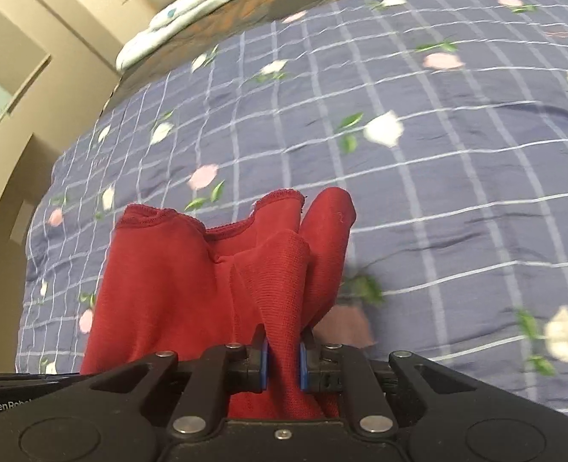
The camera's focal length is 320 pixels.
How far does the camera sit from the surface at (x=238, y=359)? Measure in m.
The camera is 0.096m from the surface at (x=238, y=359).
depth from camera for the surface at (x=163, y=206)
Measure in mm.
473mm.
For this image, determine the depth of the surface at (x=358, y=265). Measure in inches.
The surface at (x=358, y=265) sits about 11.5in away.
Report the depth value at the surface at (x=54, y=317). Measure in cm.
Estimated at 50.9cm.
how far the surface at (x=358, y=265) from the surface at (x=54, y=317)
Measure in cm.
It comes to 59.7cm.
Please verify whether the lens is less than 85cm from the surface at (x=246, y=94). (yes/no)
yes
